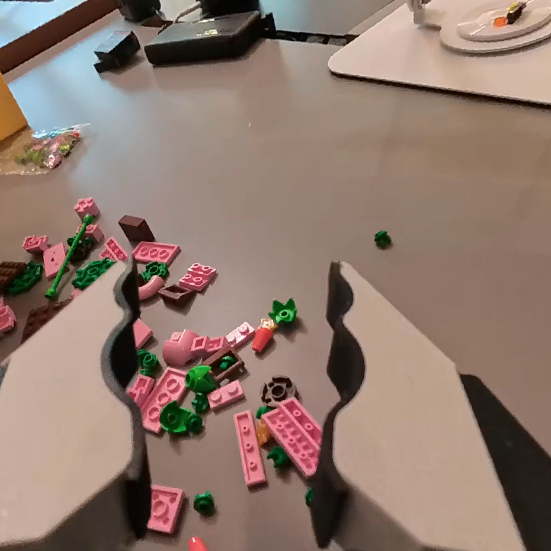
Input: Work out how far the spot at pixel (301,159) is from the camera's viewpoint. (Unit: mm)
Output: It's 336 millimeters away.
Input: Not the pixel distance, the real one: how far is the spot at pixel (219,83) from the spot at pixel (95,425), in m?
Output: Roughly 0.446 meters in a straight line.
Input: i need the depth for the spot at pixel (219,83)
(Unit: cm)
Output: About 46.9 centimeters.
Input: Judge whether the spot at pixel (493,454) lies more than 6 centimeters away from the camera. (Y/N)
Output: Y
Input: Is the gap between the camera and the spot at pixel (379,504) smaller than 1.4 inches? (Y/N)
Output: N
